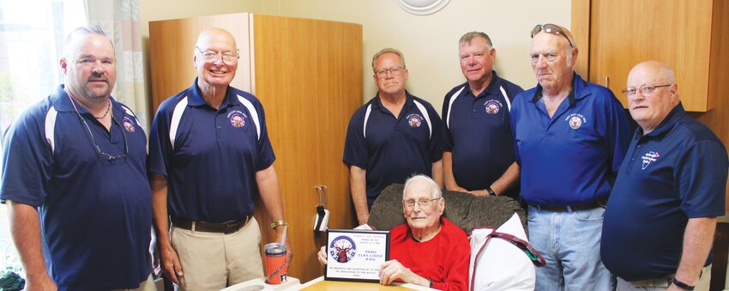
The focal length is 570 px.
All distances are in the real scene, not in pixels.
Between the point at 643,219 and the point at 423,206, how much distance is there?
86 centimetres

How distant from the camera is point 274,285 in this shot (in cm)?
214

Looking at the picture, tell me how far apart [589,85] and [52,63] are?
246cm

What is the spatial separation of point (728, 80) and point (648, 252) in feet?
3.42

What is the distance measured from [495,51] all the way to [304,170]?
1.23m

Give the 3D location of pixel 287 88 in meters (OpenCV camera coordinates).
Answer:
(-0.40, -0.29, 2.97)

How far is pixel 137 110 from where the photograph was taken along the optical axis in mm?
2984

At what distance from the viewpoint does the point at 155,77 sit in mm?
3092

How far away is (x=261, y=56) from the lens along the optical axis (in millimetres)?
2812

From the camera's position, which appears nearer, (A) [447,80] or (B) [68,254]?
(B) [68,254]

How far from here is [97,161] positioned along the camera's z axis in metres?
2.04

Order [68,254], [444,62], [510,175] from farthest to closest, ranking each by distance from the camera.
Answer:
[444,62] > [510,175] > [68,254]

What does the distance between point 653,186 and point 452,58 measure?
1617 millimetres

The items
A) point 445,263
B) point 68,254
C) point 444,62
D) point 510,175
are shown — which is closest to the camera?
point 68,254

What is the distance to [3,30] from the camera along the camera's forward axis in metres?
2.47

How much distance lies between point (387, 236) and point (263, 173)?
774 millimetres

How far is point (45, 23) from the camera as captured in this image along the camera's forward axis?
2650 millimetres

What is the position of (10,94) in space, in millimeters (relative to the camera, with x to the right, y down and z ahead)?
(-1554, -222, 2523)

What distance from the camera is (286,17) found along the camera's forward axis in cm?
295

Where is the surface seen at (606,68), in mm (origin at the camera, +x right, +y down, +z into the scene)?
(1134, -361, 2689)

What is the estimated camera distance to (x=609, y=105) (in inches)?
96.6

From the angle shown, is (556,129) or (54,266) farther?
(556,129)

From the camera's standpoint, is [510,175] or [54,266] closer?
[54,266]
